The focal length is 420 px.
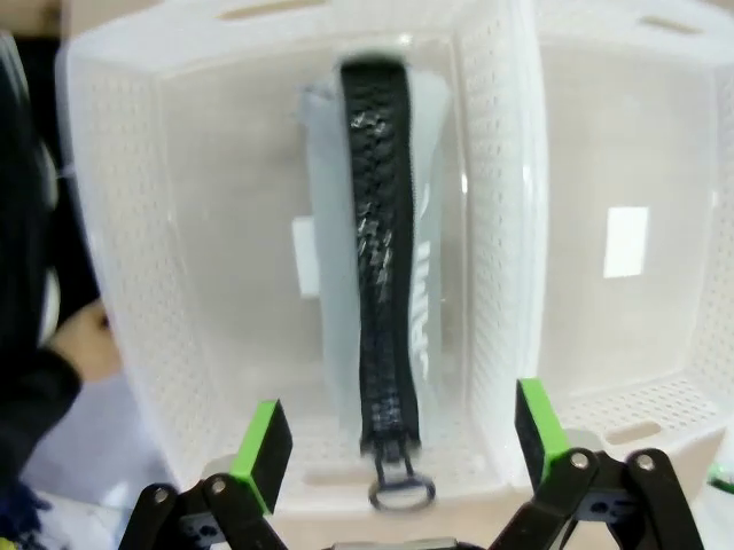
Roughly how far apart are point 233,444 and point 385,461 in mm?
138

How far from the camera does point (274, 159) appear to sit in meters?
0.232

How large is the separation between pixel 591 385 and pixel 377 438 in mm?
199

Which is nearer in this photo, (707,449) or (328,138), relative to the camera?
(328,138)

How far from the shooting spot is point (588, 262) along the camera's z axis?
0.851ft

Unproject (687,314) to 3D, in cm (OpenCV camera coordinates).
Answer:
(26.7, 2.7, 27.8)

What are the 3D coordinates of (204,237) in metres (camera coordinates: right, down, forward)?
(-0.103, -0.028, 0.245)

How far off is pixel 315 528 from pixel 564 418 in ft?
0.808

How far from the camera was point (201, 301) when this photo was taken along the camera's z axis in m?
0.259

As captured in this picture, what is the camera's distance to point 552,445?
0.101 m

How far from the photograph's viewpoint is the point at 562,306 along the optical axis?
27.0 cm

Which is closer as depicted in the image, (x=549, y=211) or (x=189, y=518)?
(x=189, y=518)

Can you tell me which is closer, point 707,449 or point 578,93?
point 578,93

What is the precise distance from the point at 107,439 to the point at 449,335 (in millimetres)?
1742

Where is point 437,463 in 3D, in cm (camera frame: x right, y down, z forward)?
(4.5, 12.1, 25.7)

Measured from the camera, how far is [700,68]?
0.207m

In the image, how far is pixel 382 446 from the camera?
0.656 ft

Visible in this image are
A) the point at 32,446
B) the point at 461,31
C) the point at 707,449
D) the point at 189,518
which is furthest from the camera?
the point at 707,449

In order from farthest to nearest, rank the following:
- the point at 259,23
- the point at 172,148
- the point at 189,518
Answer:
1. the point at 172,148
2. the point at 259,23
3. the point at 189,518

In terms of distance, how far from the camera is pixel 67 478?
5.008 feet

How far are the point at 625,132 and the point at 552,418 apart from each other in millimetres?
216

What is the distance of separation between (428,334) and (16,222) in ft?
1.110

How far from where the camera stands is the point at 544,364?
28.5 centimetres
